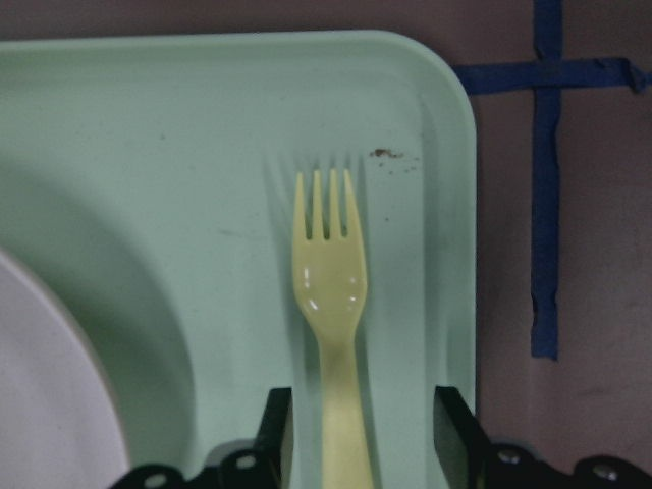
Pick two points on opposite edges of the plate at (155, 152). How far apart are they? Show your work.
True size ≈ 14.1 cm
Edge pixels: (237, 35), (237, 439)
Apparent size = 439 − 35 = 404 px
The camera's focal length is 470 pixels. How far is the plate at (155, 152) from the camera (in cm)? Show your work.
Depth = focal length × true size ÷ apparent size = 470 × 14.1 ÷ 404 = 16.4 cm
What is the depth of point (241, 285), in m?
0.167
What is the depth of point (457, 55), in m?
0.162
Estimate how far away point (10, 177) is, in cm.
15.8
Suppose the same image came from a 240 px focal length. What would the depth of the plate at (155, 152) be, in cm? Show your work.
Depth = focal length × true size ÷ apparent size = 240 × 14.1 ÷ 404 = 8.4 cm
